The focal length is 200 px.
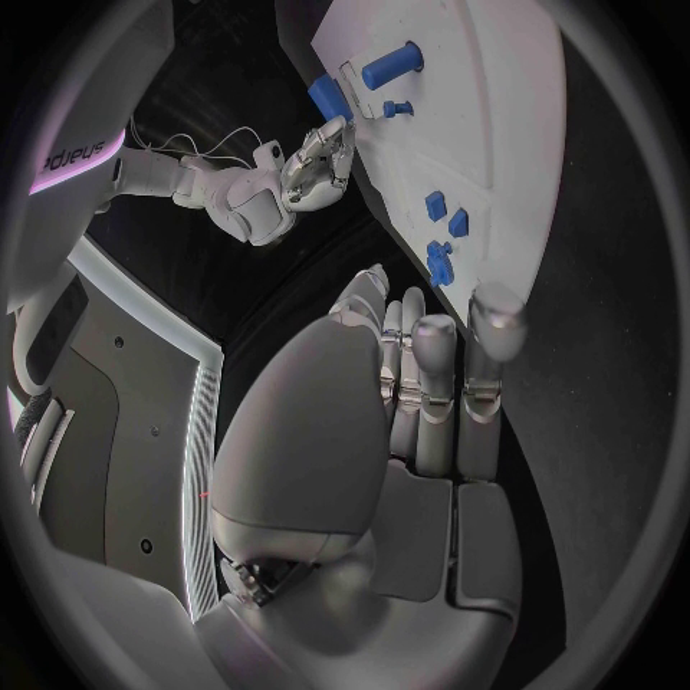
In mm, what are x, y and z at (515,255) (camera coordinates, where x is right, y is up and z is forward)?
(136, 59, 115)

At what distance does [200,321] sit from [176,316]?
0.218m

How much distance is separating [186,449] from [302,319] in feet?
3.294

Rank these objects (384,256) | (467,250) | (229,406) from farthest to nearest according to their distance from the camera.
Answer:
(229,406), (384,256), (467,250)

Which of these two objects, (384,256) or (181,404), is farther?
(181,404)

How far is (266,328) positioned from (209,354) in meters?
0.714

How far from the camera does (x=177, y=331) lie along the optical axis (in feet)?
3.721

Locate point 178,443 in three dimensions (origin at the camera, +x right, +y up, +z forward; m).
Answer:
(-1.031, -0.480, 0.878)

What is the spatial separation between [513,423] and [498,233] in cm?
22.9

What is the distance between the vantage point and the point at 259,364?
0.908 metres

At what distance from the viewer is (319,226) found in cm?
79.1

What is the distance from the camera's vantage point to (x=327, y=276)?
762 mm

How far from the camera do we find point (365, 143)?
259 mm

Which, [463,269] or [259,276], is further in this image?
[259,276]

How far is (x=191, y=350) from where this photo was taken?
1.172 meters

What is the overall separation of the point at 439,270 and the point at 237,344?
1232 millimetres

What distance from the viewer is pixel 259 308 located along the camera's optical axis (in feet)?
3.525

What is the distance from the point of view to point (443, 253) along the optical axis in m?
0.193

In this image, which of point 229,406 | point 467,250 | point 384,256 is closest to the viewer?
point 467,250

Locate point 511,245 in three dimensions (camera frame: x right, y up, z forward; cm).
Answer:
(13.1, 6.5, 11.4)

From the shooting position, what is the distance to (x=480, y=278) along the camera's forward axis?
0.580ft

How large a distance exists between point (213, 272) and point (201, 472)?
3.118 feet

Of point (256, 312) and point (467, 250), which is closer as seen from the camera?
point (467, 250)
